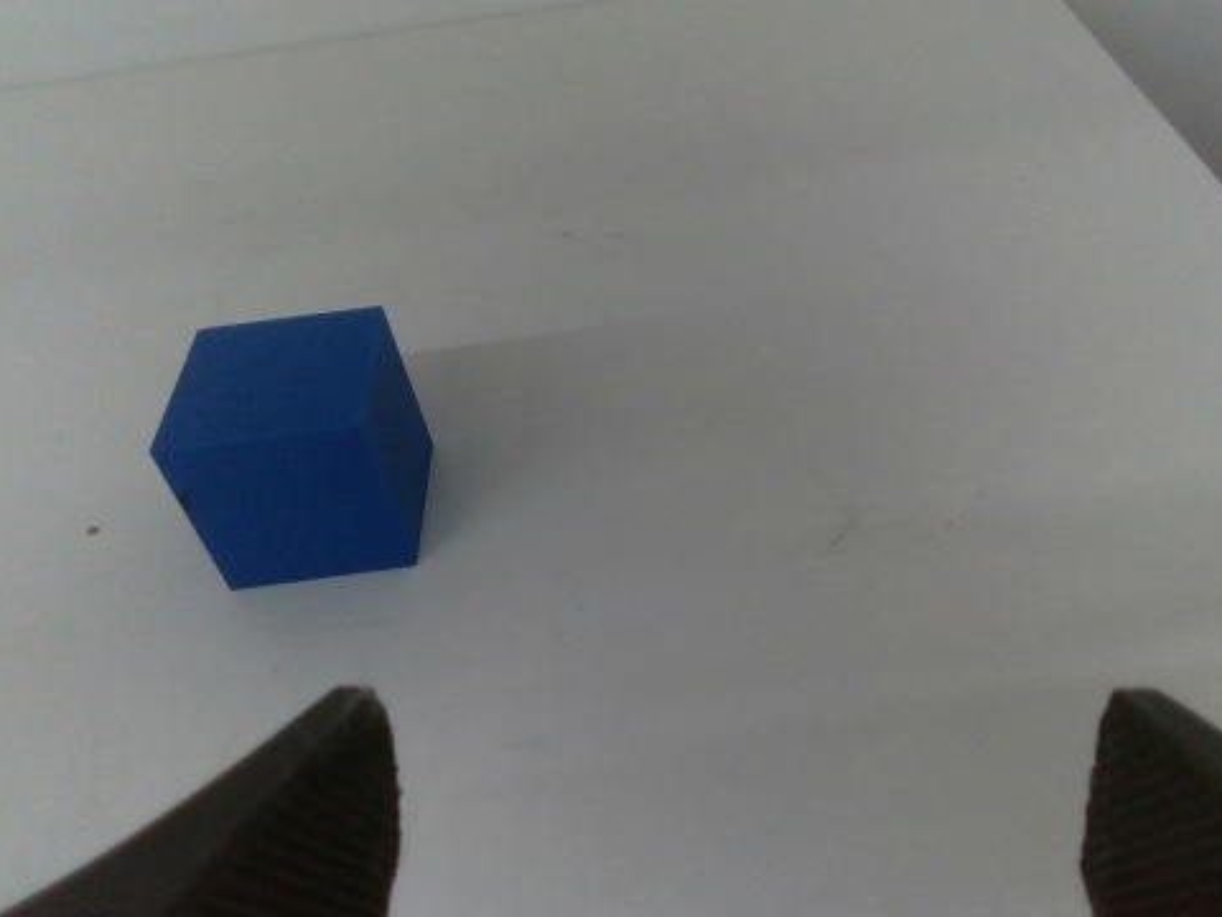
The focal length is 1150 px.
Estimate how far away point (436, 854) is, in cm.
24.6
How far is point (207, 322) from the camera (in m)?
0.407
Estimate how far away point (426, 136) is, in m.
0.501
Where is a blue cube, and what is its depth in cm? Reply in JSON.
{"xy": [296, 444], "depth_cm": 27.6}
